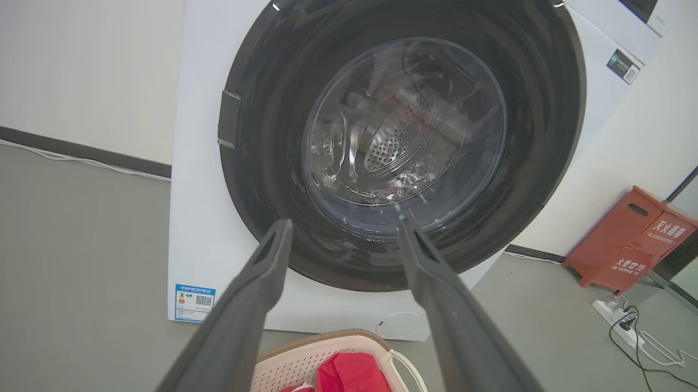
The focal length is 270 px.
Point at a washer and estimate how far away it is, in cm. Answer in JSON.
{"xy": [374, 110], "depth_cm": 37.5}
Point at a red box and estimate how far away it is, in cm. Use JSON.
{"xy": [645, 226], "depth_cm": 105.0}
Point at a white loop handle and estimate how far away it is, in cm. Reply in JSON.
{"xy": [393, 355], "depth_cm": 45.5}
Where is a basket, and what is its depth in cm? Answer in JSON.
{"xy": [287, 366], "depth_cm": 42.2}
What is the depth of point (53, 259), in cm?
53.7
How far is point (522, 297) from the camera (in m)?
0.97
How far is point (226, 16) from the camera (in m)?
0.27
